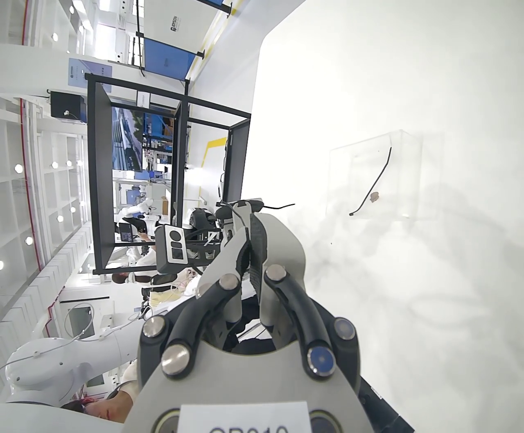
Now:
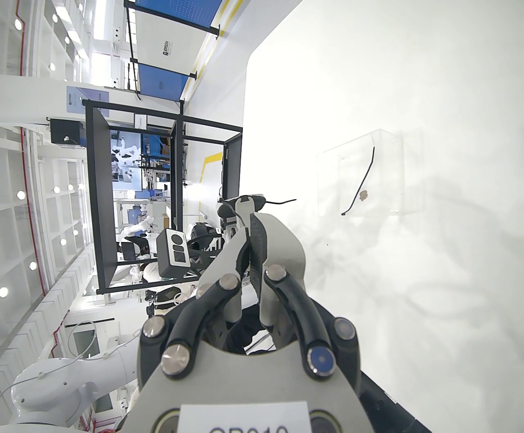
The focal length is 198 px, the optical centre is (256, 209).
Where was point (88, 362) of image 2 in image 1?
[83, 343]
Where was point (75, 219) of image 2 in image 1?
[72, 196]
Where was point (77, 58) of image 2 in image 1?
[81, 29]
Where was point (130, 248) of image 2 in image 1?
[127, 229]
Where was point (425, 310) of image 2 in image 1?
[427, 317]
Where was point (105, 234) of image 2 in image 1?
[103, 215]
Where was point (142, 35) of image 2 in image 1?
[150, 9]
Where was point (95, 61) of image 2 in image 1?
[99, 33]
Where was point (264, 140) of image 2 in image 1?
[273, 129]
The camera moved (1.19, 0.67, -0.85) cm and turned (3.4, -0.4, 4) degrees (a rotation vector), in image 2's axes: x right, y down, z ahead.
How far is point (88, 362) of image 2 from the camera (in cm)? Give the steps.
Match in image 1: (83, 343)
Lens distortion: too large to triangulate
Estimated depth ~ 40.0 cm
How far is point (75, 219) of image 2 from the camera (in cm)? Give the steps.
Match in image 1: (72, 196)
Lens distortion: too large to triangulate
Estimated depth ~ 387.6 cm
